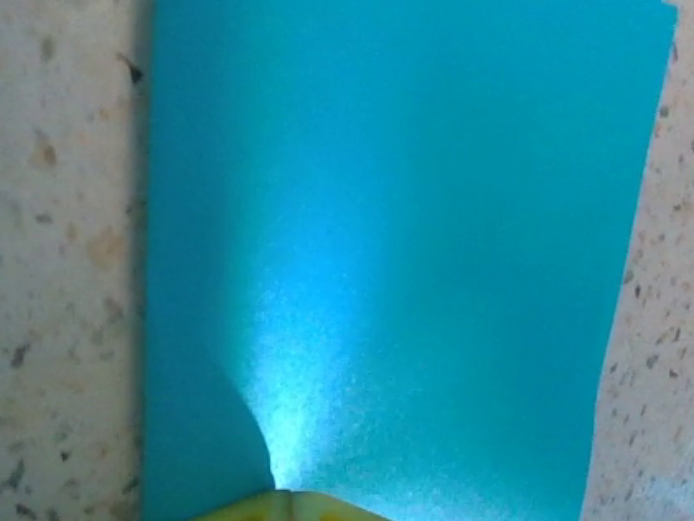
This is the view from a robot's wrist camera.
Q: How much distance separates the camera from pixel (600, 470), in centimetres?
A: 14.6 centimetres
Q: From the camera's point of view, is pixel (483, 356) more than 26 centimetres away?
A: no
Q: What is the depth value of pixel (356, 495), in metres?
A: 0.100 metres
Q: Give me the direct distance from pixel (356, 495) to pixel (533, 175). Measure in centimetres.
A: 5.8 centimetres
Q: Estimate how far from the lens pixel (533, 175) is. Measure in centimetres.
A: 10.7 centimetres
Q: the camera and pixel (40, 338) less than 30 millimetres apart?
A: no
